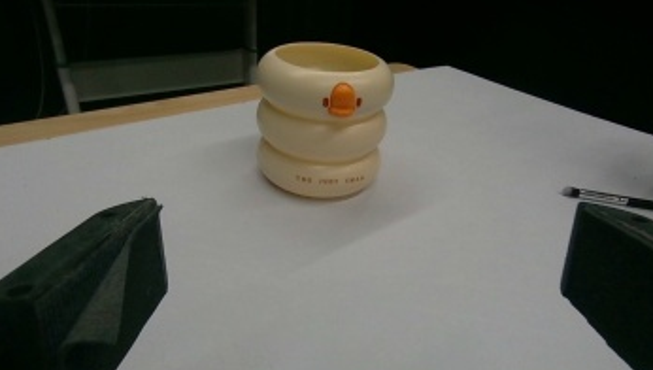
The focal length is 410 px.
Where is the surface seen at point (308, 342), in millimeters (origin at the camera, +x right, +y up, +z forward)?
(-9, -81, 208)

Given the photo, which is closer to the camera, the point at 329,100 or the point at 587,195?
the point at 329,100

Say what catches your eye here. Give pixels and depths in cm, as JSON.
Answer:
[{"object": "cream cup", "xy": [323, 112], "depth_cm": 27.6}]

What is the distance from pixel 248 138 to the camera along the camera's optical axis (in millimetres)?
405

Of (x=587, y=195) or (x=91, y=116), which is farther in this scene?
(x=91, y=116)

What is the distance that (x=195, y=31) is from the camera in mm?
1699

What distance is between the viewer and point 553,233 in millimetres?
312

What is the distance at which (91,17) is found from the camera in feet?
4.822

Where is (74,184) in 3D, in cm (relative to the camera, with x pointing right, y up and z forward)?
(-19.2, 0.1, 31.0)

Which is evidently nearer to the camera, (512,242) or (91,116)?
(512,242)

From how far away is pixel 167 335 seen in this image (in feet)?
0.667

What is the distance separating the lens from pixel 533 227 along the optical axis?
12.44 inches

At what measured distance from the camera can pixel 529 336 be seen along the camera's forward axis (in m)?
0.223

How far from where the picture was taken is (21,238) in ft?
0.829

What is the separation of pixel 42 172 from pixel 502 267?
1.151ft

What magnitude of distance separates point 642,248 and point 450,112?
472mm

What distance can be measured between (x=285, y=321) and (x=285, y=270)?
0.129 feet

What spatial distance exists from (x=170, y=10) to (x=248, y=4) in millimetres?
310
